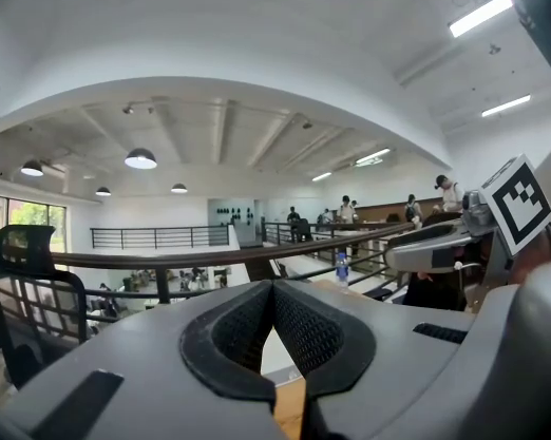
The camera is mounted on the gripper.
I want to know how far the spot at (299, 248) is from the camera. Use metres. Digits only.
1.09
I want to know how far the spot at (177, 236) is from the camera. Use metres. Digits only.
5.38
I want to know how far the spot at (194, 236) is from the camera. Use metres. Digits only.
5.55
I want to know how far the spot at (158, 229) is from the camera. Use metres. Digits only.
5.06
